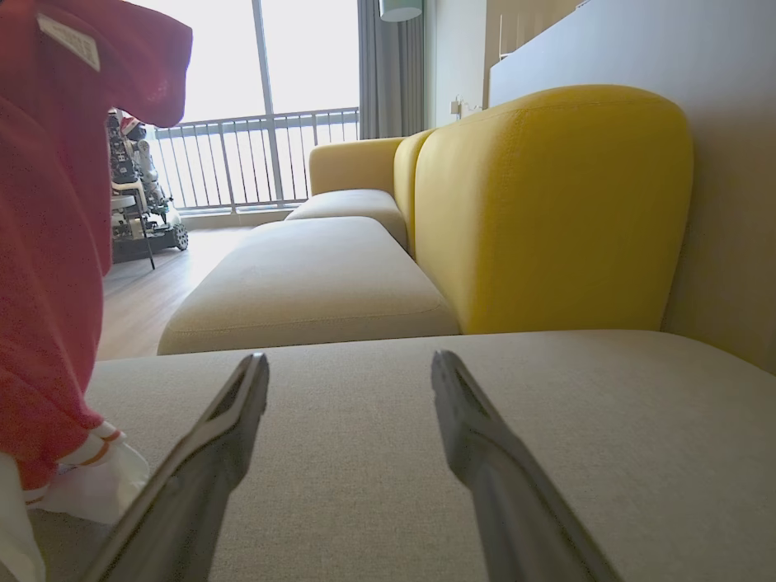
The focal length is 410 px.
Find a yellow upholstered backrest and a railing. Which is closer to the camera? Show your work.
Yellow upholstered backrest: at (553, 176), depth ≈ 55.8 cm
Railing: at (216, 159), depth ≈ 346.5 cm
Comparison: 55.8 < 346.5
Answer: yellow upholstered backrest
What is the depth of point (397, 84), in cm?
303.1
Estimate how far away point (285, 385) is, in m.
0.419
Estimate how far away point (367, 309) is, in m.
0.727
